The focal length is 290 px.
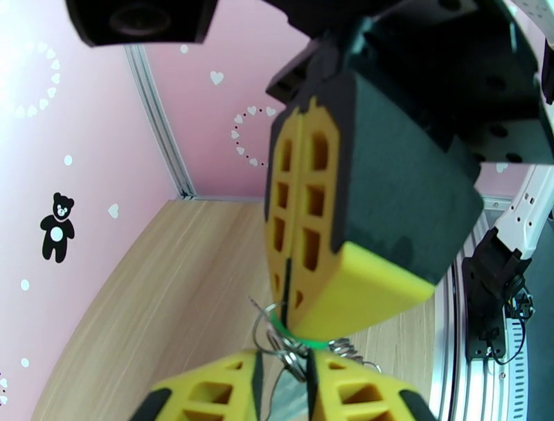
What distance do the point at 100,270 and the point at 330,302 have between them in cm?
70.0

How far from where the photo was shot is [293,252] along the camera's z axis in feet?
0.26

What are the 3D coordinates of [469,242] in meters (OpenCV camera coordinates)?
(0.359, 0.048, 0.478)

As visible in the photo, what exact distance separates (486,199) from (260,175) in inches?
23.05

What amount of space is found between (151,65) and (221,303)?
62.8 cm

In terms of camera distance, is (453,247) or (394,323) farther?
(394,323)

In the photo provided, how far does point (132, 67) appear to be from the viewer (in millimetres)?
621

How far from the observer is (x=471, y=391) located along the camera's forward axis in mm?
274

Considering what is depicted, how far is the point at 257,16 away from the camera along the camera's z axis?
0.50m

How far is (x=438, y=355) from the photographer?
34.1 cm

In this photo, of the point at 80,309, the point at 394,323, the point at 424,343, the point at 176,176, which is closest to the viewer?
the point at 424,343

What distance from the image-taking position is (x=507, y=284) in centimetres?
28.2

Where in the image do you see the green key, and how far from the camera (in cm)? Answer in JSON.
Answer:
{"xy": [309, 343], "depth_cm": 8.3}

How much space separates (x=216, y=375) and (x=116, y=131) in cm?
73.1

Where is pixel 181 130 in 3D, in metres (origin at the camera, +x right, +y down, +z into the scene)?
(-0.287, -0.241, 0.748)

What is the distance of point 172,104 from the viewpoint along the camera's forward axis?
27.62 inches

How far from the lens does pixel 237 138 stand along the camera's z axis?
713 millimetres

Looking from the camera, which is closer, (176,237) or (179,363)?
(179,363)
